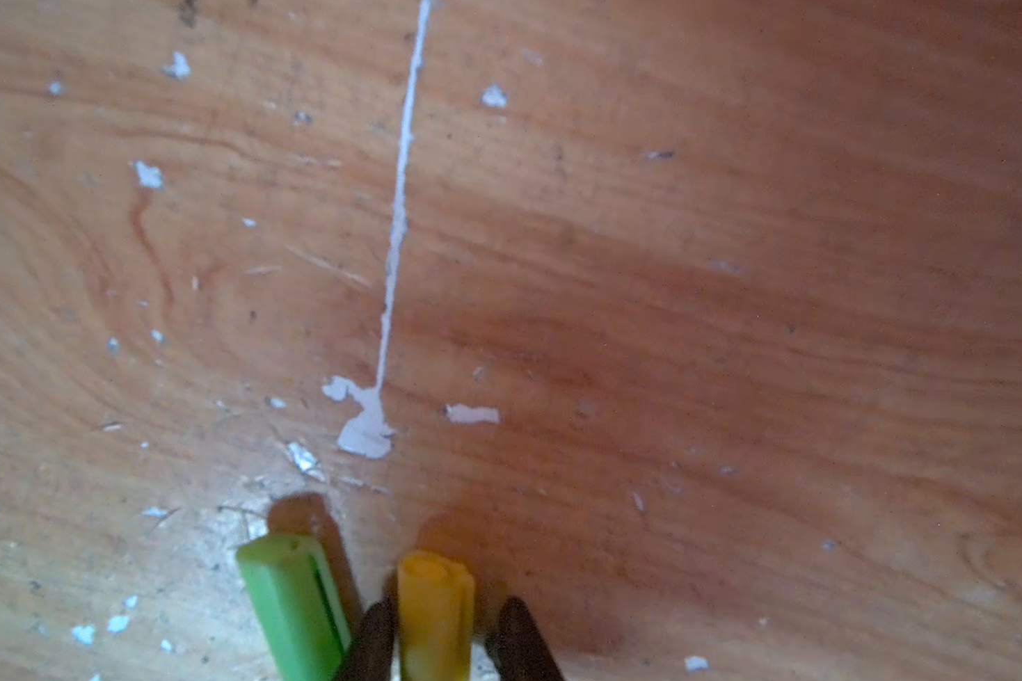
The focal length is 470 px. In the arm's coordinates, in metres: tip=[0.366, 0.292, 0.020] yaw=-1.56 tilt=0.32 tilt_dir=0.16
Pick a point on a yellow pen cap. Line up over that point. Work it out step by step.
Yellow pen cap: pixel (434, 648)
Going straight down, the gripper lands at: (440, 624)
Gap right in the image ≈ -0.001 m
Gap up in the image ≈ 0.000 m
Image right, in the arm's axes = (cos(yaw), sin(yaw)) = (cos(-1.56), sin(-1.56)) = (0.011, -1.000)
Image up, in the arm's axes = (-sin(yaw), cos(yaw)) = (1.000, 0.011)
Move = gap right × image right + gap up × image up = -0.001 × (0.011, -1.000) + 0.000 × (1.000, 0.011) = (0.000, 0.001) m
Goal = tip + move = (0.366, 0.292) + (0.000, 0.001) = (0.366, 0.293) m
Distance to move = √(0.000² + 0.001²) = 0.001 m
Lined up before moving (within 0.02 m)? 0.001 < 0.02, so yes
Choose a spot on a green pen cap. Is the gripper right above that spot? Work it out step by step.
Green pen cap: pixel (293, 620)
Going straight down, the gripper lands at: (440, 624)
Gap right in the image ≈ -0.027 m
Gap up in the image ≈ 0.005 m
Image right, in the arm's axes = (cos(yaw), sin(yaw)) = (cos(-1.56), sin(-1.56)) = (0.011, -1.000)
Image up, in the arm's axes = (-sin(yaw), cos(yaw)) = (1.000, 0.011)
Move = gap right × image right + gap up × image up = -0.027 × (0.011, -1.000) + 0.005 × (1.000, 0.011) = (0.005, 0.027) m
Goal = tip + move = (0.366, 0.292) + (0.005, 0.027) = (0.371, 0.319) m
Distance to move = √(0.005² + 0.027²) = 0.027 m
Lined up (within 0.02 m)? 0.027 ≥ 0.02, so no
